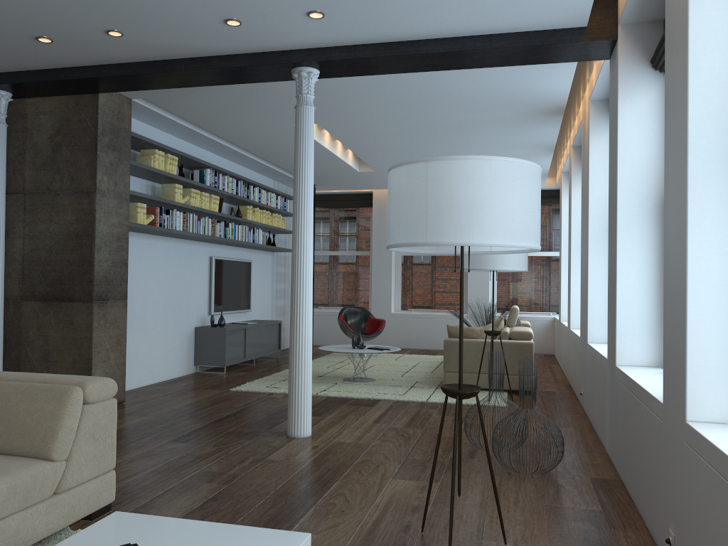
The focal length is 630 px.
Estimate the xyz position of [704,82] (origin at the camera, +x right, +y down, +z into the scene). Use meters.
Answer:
(1.34, -0.75, 2.49)

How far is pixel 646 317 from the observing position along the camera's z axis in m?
4.22

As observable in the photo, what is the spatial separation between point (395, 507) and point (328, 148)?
5.85m

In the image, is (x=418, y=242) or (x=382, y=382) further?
(x=382, y=382)

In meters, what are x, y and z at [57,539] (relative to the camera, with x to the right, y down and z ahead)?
(-1.39, 1.21, 2.85)

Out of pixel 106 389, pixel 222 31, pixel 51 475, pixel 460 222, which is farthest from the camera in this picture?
pixel 222 31

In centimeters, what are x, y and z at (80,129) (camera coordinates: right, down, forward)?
(-260, -132, 579)

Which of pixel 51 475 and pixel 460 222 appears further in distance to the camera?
pixel 51 475

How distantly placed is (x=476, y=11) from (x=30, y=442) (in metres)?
3.59

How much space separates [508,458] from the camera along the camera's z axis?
440 cm

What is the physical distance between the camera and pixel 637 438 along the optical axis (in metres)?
3.45

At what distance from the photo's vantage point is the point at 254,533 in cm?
254

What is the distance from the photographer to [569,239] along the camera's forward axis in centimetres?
826

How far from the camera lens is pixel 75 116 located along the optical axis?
5.81 metres

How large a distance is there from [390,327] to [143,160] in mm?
6399

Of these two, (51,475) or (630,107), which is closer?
(51,475)

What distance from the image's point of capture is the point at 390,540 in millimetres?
2946

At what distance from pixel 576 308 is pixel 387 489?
506 centimetres

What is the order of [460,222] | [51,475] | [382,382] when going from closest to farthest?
[460,222], [51,475], [382,382]

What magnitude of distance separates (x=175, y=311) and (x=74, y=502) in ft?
16.5

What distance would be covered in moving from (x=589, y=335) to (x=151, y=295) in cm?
481

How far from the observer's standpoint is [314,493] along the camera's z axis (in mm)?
3590

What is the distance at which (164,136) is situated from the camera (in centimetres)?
757
